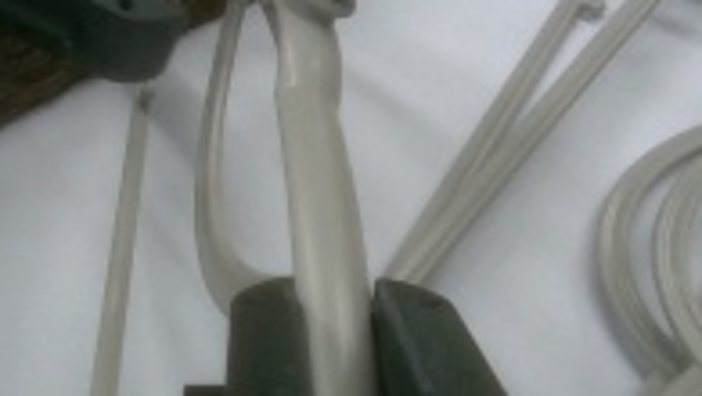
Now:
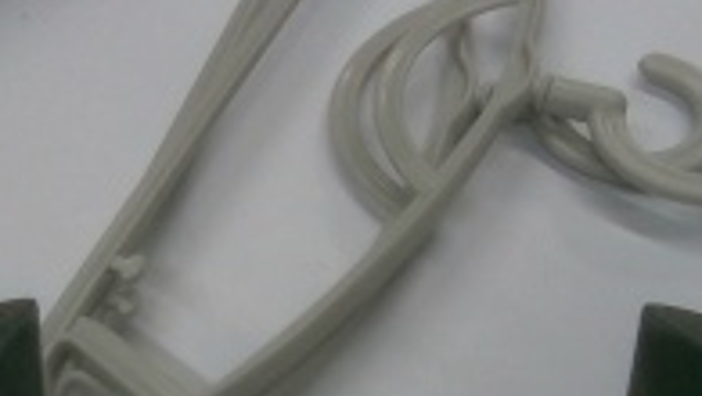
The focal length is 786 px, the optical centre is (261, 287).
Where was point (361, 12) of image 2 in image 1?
[645, 111]
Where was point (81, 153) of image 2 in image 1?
hidden
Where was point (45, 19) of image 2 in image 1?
hidden
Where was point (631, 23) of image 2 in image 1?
out of view
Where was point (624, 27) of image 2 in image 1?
out of view
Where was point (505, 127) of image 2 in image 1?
out of view
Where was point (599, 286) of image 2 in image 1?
out of view
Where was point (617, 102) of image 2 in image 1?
out of view
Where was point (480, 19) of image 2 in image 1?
out of view
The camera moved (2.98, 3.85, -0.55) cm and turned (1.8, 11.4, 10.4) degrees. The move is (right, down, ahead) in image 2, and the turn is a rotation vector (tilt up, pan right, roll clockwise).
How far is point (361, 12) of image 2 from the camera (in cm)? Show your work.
In image 1: (645, 111)
Lens distortion: small
With the camera's turn undone = (645, 111) rotated by (-1.8, -11.4, -10.4) degrees = (433, 100)
Shift in y = 100 - 12 = 88 px
Pixels from centre = 100 - 287 = -187 px
Depth = (focal length · move down - pixels from centre · move ahead) / shift = (786 · 3.85 - (-187) · (-0.55)) / 88 = (3026.1 - 102.85) / 88 = 2923.25 / 88 = 33.2 cm
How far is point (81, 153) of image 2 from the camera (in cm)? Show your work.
In image 1: hidden, so can't triangulate
Estimated depth ≈ 30.3 cm
